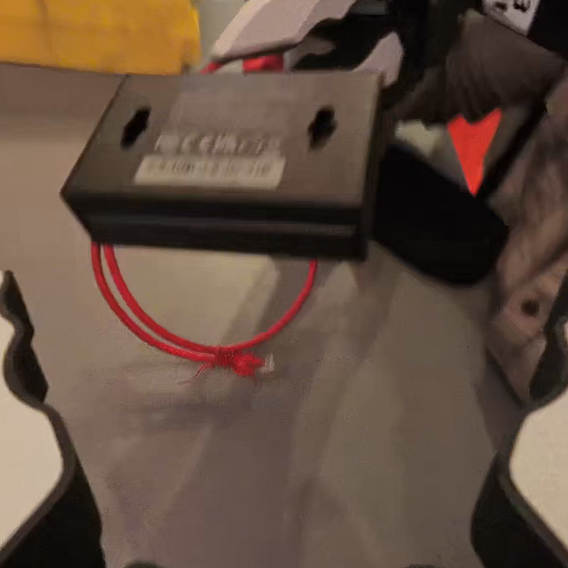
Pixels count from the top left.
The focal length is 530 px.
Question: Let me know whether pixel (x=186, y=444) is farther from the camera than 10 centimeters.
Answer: yes

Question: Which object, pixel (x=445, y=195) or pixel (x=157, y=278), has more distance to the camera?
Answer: pixel (x=445, y=195)

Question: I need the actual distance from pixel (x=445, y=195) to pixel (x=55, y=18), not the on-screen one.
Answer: 42.1 centimeters

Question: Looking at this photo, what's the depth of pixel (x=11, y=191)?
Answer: 45.9 centimeters

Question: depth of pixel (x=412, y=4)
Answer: 23.1 centimeters

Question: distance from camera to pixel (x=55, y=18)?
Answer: 52.1 centimeters

